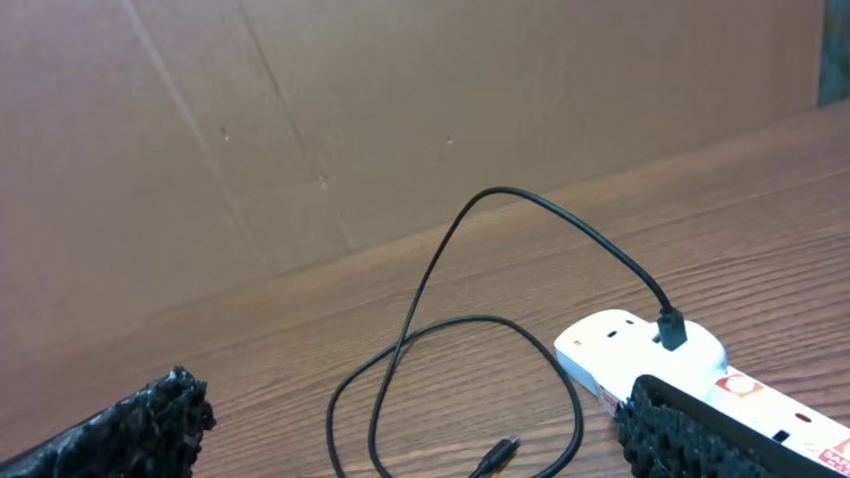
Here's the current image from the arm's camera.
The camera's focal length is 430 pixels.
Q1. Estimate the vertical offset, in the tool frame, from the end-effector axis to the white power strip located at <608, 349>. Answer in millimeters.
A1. 116 mm down

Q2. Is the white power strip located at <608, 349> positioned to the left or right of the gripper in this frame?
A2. right

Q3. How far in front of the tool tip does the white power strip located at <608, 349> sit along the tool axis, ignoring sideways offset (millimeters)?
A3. 158 mm

